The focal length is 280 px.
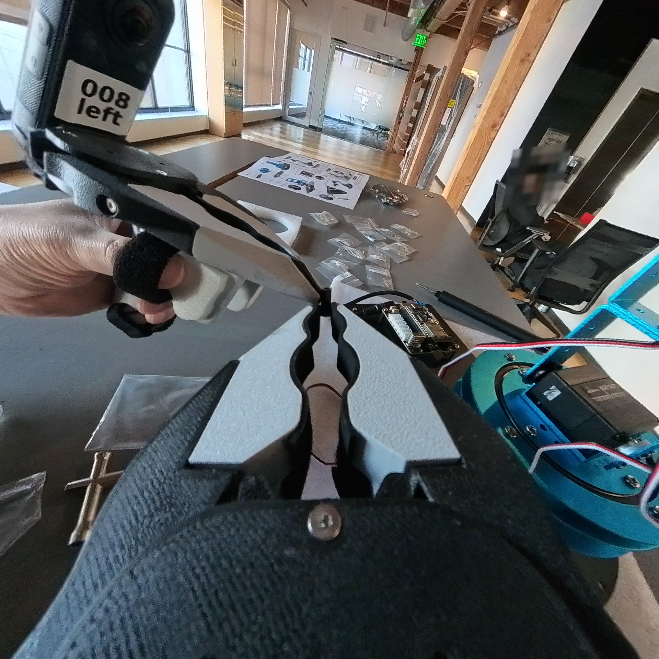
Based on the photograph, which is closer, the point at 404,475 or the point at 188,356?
the point at 404,475

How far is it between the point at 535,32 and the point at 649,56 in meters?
3.328

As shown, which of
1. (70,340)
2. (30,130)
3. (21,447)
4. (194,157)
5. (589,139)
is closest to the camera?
(30,130)

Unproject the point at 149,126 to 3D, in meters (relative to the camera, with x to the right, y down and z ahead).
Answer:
(-2.661, -3.000, 4.079)

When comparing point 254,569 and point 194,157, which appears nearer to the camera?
point 254,569

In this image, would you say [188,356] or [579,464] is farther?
[188,356]

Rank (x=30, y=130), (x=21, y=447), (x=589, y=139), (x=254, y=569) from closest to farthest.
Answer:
(x=254, y=569)
(x=30, y=130)
(x=21, y=447)
(x=589, y=139)

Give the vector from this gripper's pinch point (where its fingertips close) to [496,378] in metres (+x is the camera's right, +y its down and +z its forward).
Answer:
(0.113, 0.046, 0.031)

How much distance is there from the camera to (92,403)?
0.191m

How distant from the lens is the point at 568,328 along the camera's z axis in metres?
2.633

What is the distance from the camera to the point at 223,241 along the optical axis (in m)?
0.128

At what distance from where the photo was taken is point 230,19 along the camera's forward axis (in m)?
4.857

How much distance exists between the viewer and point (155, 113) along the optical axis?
438.4 cm

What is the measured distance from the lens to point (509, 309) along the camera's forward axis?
0.445m

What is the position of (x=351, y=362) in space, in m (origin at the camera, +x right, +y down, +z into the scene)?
(0.008, 0.012, 0.098)

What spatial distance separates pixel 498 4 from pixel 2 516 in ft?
25.300

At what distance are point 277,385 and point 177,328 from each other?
216 mm

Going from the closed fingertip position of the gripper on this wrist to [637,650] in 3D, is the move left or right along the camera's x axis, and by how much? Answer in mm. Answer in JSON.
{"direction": "right", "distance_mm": 174}

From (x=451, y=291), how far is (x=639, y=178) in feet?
10.758

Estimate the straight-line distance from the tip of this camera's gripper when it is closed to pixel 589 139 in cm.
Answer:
619.0

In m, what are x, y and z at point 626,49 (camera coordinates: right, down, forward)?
(3.723, -3.508, 3.461)

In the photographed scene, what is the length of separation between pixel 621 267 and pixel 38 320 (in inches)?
115.94

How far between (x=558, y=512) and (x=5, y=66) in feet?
15.552

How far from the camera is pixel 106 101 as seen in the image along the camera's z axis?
0.495 ft

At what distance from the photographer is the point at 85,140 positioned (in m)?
0.141

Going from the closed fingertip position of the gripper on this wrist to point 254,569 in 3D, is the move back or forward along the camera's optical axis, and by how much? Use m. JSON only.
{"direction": "back", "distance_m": 0.109}

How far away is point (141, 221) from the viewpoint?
0.402 ft
